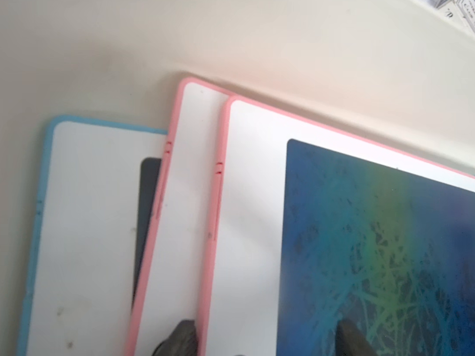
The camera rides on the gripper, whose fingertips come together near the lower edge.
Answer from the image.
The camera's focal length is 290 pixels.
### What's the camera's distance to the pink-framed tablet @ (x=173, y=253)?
approximately 9.8 cm

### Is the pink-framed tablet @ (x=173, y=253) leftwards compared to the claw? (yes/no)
yes

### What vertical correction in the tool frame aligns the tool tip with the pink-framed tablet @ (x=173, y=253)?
up by 2.1 cm

